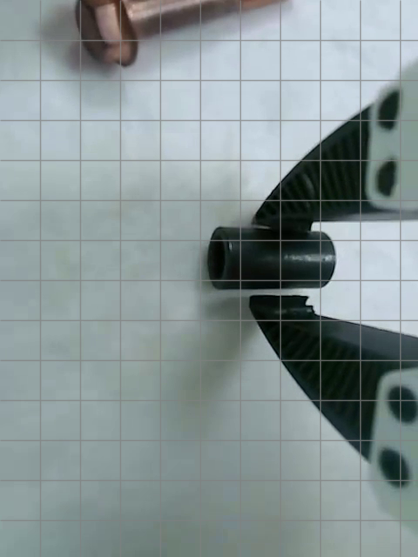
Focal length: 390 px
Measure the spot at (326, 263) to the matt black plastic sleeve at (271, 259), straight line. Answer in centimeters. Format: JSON {"estimate_cm": 1.9}
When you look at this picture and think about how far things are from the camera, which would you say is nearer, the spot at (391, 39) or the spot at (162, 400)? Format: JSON {"estimate": "spot at (162, 400)"}
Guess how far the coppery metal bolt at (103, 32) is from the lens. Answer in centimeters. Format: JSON {"estimate_cm": 9.8}
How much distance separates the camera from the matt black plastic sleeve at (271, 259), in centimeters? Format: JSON {"estimate_cm": 11.3}
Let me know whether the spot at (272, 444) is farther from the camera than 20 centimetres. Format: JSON {"estimate": false}
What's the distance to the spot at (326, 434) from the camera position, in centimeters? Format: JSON {"estimate_cm": 13.0}
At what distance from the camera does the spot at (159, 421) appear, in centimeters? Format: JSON {"estimate_cm": 11.3}
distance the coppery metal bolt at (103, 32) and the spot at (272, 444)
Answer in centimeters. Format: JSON {"estimate_cm": 12.6}
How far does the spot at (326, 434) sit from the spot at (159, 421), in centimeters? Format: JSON {"estimate_cm": 5.7}
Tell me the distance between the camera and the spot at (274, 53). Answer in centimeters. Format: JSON {"estimate_cm": 12.8}
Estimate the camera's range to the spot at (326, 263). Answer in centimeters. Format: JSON {"estimate_cm": 12.0}
